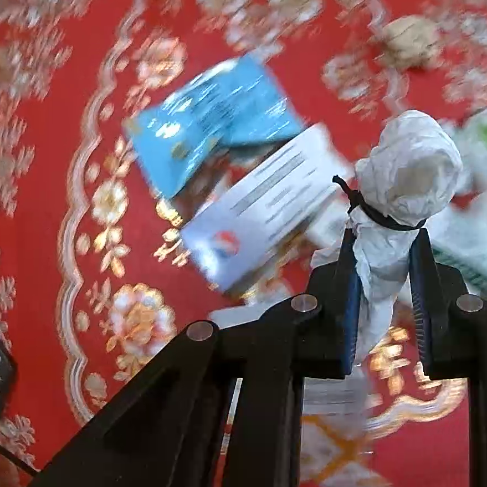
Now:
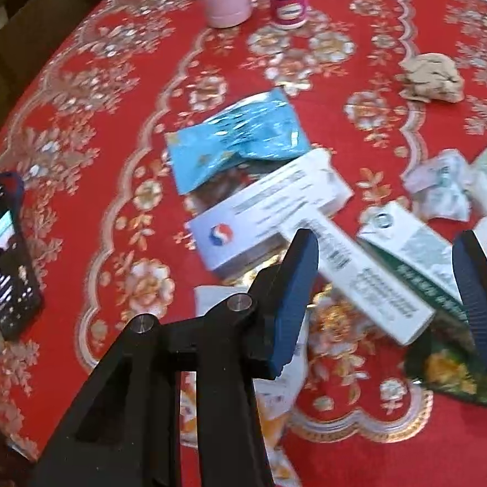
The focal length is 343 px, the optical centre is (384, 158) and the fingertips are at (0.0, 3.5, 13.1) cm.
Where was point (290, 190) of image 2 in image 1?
[293, 178]
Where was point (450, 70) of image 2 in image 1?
[429, 35]
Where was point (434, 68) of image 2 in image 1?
[416, 35]
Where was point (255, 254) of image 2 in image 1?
[264, 260]
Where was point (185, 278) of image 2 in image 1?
[187, 304]
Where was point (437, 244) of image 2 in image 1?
[464, 225]
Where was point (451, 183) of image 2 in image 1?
[456, 157]
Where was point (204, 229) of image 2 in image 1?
[201, 239]
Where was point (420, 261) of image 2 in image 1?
[460, 245]
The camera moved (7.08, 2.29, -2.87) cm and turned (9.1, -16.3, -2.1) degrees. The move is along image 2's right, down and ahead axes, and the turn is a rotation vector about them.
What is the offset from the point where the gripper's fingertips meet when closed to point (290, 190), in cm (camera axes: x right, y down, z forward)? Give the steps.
Same point in image 1: (293, 178)
Lens distortion: small
Corrected for the turn = (293, 178) rotated by (-9.1, 16.3, 2.1) degrees = (390, 231)
Disparity in x = 390 − 290 = 100 px
Pixels from centre = 390 − 384 = 6 px
Depth = (focal length × move right − pixels from centre × move ahead) ÷ disparity = (343 × 7.08 − 6 × (-2.87)) ÷ 100 = (2428.44 − (-17.22)) ÷ 100 = 2445.66 ÷ 100 = 24.5 cm
Right of the camera ≈ -6.9 cm
Down from the camera ≈ 2.4 cm
From the fingertips = (right, down, depth) − fingertips = (-6.9, 2.4, 24.5) − (0.0, 3.5, 13.1) = (-6.9, -1.1, 11.4) cm
Is that point where the fingertips would close? no
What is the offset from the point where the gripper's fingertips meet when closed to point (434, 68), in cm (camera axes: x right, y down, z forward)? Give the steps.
Same point in image 1: (416, 35)
Lens distortion: small
Corrected for the turn = (416, 35) rotated by (-9.1, 16.3, 2.1) degrees = (520, 91)
Disparity in x = 520 − 434 = 86 px
Pixels from centre = 520 − 384 = 136 px
Depth = (focal length × move right − pixels from centre × move ahead) ÷ disparity = (343 × 7.08 − 136 × (-2.87)) ÷ 86 = (2428.44 − (-390.32)) ÷ 86 = 2818.76 ÷ 86 = 32.8 cm
Right of the camera ≈ 4.9 cm
Down from the camera ≈ -8.8 cm
From the fingertips = (right, down, depth) − fingertips = (4.9, -8.8, 32.8) − (0.0, 3.5, 13.1) = (4.9, -12.3, 19.7) cm
Is that point where the fingertips would close? no
